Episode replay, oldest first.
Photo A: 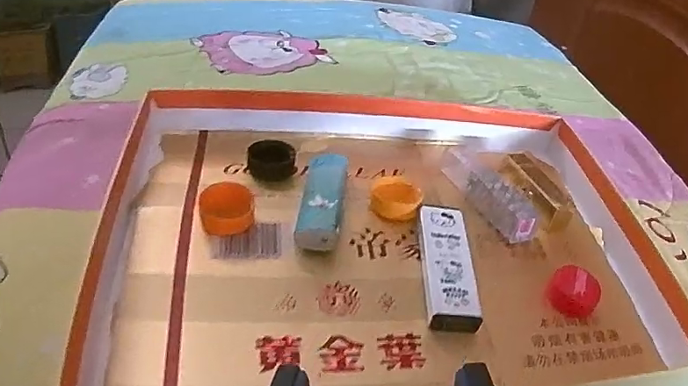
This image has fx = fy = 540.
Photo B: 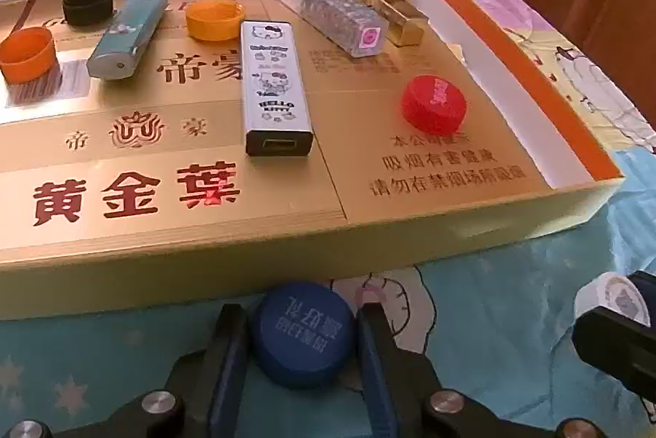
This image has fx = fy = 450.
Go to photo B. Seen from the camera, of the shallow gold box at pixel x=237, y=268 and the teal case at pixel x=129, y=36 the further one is the teal case.
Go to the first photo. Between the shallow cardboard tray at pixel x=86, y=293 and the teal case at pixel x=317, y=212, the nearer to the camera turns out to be the shallow cardboard tray.
